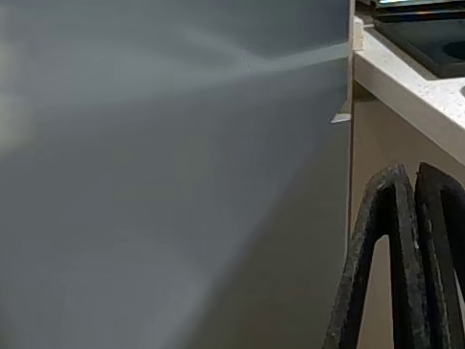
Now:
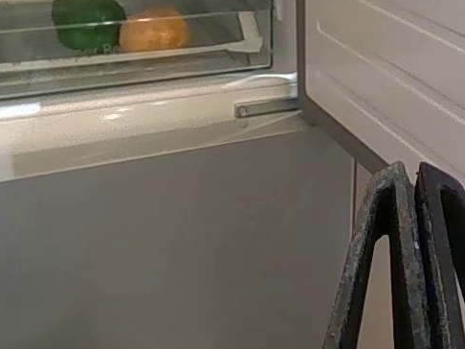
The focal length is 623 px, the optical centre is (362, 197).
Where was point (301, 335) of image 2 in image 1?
[298, 333]
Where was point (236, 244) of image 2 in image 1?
[232, 243]
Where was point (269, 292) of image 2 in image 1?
[265, 291]
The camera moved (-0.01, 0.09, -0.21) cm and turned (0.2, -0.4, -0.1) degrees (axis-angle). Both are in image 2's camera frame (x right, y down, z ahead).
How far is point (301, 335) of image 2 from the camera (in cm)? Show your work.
In image 1: (298, 333)
Lens distortion: small
With the camera's turn undone = (298, 333) rotated by (-0.2, 0.4, 0.1) degrees = (302, 335)
Shift in x = 302 − 301 = 1 px, too small to triangulate
Depth ≈ 93.4 cm
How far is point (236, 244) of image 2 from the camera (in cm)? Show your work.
In image 1: (232, 243)
Lens distortion: small
With the camera's turn undone = (232, 243) rotated by (-0.2, 0.4, 0.1) degrees = (236, 245)
Shift in y = 245 − 244 = 1 px, too small to triangulate
Depth ≈ 80.7 cm
